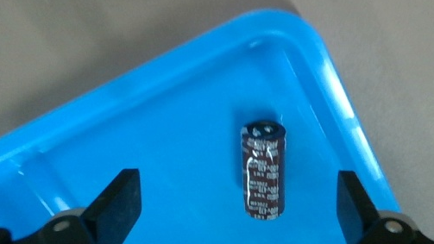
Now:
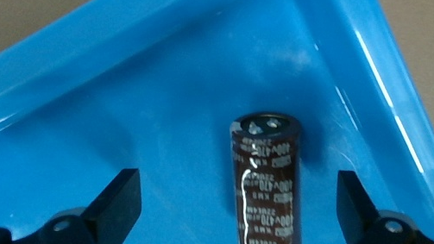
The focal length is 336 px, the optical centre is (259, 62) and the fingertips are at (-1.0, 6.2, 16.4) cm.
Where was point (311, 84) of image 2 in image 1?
[293, 103]
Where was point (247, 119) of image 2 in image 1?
[251, 125]
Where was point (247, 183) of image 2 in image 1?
[250, 166]
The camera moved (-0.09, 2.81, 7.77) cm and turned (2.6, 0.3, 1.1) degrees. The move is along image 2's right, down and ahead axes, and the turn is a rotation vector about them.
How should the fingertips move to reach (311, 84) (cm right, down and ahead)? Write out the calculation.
Same point in image 1: (293, 103)
Lens distortion: small
Without the rotation = (293, 103) rotated by (-2.6, -0.3, -1.1) degrees = (292, 118)
Disparity in y = 118 - 84 = 34 px
Pixels from centre = 118 - 62 = 56 px
Depth = (focal length * move down - pixels from centre * move ahead) / disparity = (336 * 2.81 - 56 * 7.77) / 34 = (944.16 - 435.12) / 34 = 509.04 / 34 = 15.0 cm
Right of the camera = (x - centre x) * depth / focal length = (311 - 259) * 15.0 / 336 = 2.3 cm
Down from the camera = (y - centre y) * depth / focal length = (84 - 62) * 15.0 / 336 = 1.0 cm
From the fingertips = (right, down, depth) - fingertips = (2.3, 1.0, 15.0) - (-1.0, 6.2, 16.4) = (3.3, -5.2, -1.4) cm
Would the fingertips close on that exact spot? no
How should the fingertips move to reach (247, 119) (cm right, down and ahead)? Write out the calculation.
Same point in image 1: (251, 125)
Lens distortion: small
Without the rotation = (251, 125) rotated by (-2.6, -0.3, -1.1) degrees = (251, 141)
Disparity in y = 141 - 119 = 22 px
Pixels from centre = 141 - 62 = 79 px
Depth = (focal length * move down - pixels from centre * move ahead) / disparity = (336 * 2.81 - 79 * 7.77) / 22 = (944.16 - 613.83) / 22 = 330.33 / 22 = 15.0 cm
Right of the camera = (x - centre x) * depth / focal length = (247 - 259) * 15.0 / 336 = -0.5 cm
Down from the camera = (y - centre y) * depth / focal length = (119 - 62) * 15.0 / 336 = 2.5 cm
From the fingertips = (right, down, depth) - fingertips = (-0.5, 2.5, 15.0) - (-1.0, 6.2, 16.4) = (0.5, -3.7, -1.4) cm
Would the fingertips close on that exact spot? no
